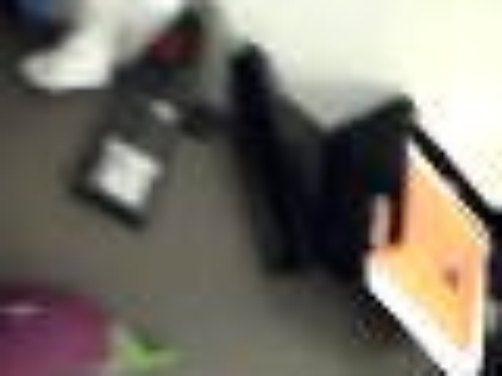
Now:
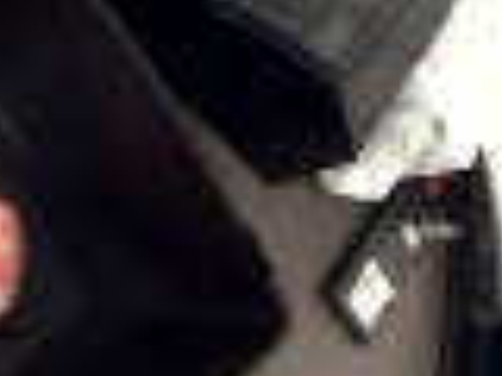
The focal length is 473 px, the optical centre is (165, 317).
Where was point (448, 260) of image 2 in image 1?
[226, 122]
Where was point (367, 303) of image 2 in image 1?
[124, 183]
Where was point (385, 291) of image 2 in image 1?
[146, 166]
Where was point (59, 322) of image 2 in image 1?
out of view
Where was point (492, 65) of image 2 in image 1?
out of view
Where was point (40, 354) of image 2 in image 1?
out of view
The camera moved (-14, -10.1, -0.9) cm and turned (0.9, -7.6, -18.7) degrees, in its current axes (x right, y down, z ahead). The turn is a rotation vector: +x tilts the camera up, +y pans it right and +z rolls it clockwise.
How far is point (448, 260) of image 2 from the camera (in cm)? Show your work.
Match in image 1: (226, 122)
Lens distortion: too large to triangulate
Estimated depth ≈ 54.9 cm
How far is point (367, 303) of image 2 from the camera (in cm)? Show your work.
Match in image 1: (124, 183)
Lens distortion: too large to triangulate
Estimated depth ≈ 44.7 cm
